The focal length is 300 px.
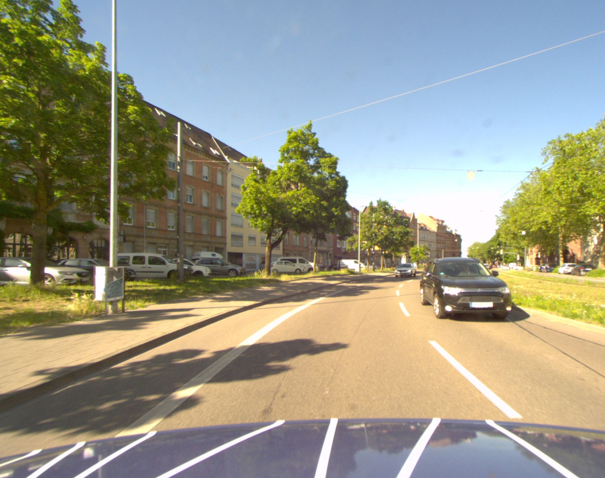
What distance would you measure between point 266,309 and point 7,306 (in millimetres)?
7807

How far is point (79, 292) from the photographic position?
13.0 metres

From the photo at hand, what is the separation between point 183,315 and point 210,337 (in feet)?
7.68

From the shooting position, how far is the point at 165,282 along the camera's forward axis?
1796cm

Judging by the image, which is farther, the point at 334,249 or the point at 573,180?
the point at 334,249

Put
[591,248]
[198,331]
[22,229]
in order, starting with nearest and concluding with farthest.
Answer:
[198,331]
[22,229]
[591,248]

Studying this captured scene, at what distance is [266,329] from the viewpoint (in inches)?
304

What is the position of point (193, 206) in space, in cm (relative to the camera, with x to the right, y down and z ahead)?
(-1262, -371, 3786)

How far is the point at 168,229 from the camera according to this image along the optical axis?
3491 cm

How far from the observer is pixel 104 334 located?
6839 mm

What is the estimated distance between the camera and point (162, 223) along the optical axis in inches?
1349

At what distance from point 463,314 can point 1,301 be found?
14890 millimetres

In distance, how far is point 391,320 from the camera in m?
8.29

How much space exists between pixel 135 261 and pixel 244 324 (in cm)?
1433

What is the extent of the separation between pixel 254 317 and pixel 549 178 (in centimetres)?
3874

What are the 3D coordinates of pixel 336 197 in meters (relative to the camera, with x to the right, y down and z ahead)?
(3.02, -3.51, 26.23)

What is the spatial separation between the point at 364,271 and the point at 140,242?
2539 cm

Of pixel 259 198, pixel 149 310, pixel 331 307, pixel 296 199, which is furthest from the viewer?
pixel 296 199

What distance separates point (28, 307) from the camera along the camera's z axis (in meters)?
10.1

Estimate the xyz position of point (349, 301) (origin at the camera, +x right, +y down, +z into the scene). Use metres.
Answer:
(2.10, 2.70, 12.81)

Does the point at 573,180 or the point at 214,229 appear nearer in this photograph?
the point at 573,180

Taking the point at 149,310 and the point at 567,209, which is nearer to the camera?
the point at 149,310

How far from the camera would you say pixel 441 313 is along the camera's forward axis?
25.7 ft
